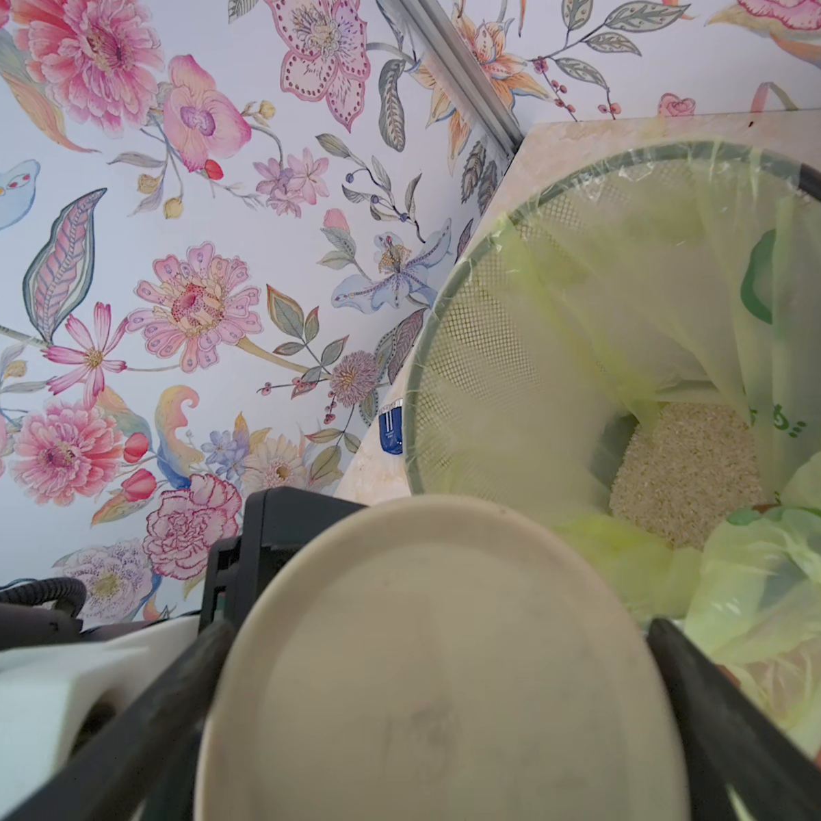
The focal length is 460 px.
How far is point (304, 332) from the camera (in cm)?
67.8
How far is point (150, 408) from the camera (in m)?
0.588
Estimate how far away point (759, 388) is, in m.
0.287
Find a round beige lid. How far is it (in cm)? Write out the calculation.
Position in the image: (440, 679)
Edges: (228, 658), (651, 658)
Span in pixels = 651 - 228 = 423 px
Actual span ≈ 7.6 cm
Distance from the camera = focal length * actual span / span in pixels = 460 * 7.6 / 423 = 8.3 cm
